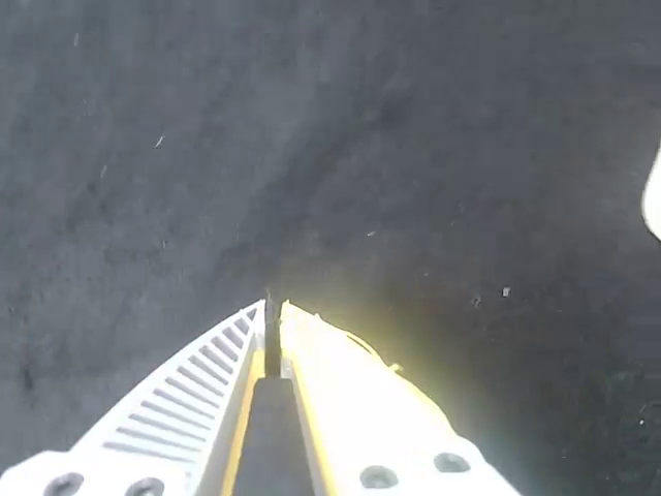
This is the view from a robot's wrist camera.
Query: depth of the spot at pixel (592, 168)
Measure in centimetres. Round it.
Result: 21
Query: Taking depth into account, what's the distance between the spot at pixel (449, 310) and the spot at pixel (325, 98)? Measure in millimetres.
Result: 108
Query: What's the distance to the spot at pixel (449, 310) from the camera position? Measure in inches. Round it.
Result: 8
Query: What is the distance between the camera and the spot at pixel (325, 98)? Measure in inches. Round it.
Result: 8
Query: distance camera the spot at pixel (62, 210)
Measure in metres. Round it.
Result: 0.20
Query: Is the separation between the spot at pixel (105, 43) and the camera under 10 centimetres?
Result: nope
